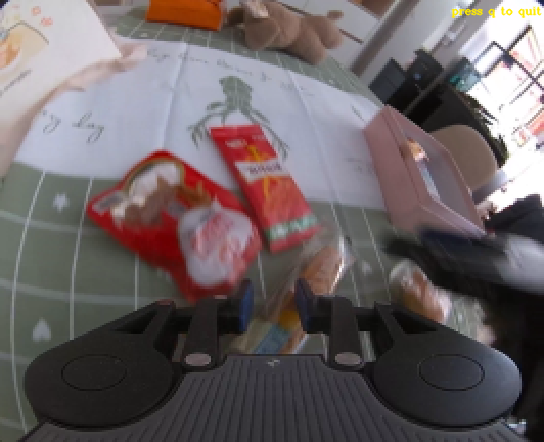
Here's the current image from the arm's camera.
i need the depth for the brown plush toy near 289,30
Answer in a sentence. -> The distance from the camera to the brown plush toy near 289,30 comes out to 0.382 metres.
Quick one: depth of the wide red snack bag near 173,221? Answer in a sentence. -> The camera is separated from the wide red snack bag near 173,221 by 0.161 metres.
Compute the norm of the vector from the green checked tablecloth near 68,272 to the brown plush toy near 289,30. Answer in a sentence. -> The distance from the green checked tablecloth near 68,272 to the brown plush toy near 289,30 is 0.505 metres.
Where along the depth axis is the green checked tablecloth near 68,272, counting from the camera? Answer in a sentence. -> From the lens, the green checked tablecloth near 68,272 is about 0.130 metres away.
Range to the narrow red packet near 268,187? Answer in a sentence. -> Measured from the camera, the narrow red packet near 268,187 is 0.225 metres away.
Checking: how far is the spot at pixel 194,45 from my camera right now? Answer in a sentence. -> From the viewpoint of this photo, the spot at pixel 194,45 is 0.329 metres away.
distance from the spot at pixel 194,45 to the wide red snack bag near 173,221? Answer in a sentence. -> The wide red snack bag near 173,221 lies at a distance from the spot at pixel 194,45 of about 0.345 metres.
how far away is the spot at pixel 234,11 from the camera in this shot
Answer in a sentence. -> The distance between the lens and the spot at pixel 234,11 is 0.393 metres.
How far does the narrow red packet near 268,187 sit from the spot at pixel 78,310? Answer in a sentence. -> The segment joining the spot at pixel 78,310 and the narrow red packet near 268,187 has a length of 0.183 metres.
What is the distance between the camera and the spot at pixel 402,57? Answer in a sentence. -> Relative to the camera, the spot at pixel 402,57 sits at a depth of 2.156 metres.
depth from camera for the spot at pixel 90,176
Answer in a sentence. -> The camera is separated from the spot at pixel 90,176 by 0.168 metres.
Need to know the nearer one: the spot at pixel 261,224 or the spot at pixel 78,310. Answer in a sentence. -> Comparing how far the spot at pixel 261,224 and the spot at pixel 78,310 are from the camera, the nearer is the spot at pixel 78,310.
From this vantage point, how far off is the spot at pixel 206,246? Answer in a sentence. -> The camera depth at the spot at pixel 206,246 is 0.166 metres.
